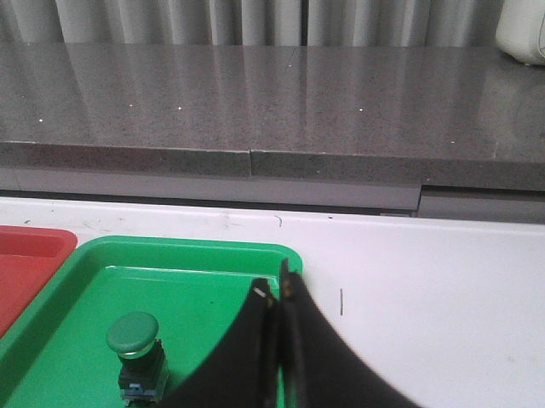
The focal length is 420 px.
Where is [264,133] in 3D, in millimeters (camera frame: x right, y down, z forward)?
(-8, -88, 600)

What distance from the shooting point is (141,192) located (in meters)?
0.62

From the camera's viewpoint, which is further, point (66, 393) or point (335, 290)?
point (335, 290)

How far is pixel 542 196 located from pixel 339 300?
0.31 metres

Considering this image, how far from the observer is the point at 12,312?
396 mm

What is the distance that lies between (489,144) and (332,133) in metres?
0.20

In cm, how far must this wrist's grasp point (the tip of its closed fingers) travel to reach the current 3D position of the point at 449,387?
31.0

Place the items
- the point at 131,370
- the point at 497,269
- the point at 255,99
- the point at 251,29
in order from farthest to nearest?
the point at 251,29
the point at 255,99
the point at 497,269
the point at 131,370

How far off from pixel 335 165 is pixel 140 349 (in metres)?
0.33

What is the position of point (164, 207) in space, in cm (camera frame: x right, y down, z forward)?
(-15.2, 2.0, 60.8)

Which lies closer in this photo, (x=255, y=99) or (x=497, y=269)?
(x=497, y=269)

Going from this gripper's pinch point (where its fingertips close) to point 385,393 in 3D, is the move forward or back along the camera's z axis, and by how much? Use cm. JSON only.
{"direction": "back", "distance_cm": 5.3}

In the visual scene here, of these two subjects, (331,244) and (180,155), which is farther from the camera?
(180,155)

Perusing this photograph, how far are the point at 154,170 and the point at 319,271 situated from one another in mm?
268

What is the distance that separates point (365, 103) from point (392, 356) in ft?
1.43

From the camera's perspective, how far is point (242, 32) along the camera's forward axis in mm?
1133

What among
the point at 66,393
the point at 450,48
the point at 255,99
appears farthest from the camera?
the point at 450,48

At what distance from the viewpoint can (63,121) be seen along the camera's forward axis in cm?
65.0

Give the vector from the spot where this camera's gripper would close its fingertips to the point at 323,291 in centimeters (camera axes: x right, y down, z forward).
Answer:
(5.5, 7.4, 34.0)

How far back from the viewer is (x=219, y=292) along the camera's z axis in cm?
45.3

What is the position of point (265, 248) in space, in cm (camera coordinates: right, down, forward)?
(-0.5, 6.1, 47.1)

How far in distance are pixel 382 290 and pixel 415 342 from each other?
7.0 centimetres

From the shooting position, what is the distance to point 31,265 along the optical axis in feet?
1.65

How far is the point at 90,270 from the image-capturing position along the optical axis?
0.48 m

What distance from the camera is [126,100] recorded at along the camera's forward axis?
0.73 metres

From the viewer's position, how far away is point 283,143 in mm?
566

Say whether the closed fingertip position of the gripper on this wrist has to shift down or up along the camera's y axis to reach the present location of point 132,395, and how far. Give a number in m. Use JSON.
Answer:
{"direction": "down", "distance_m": 0.126}
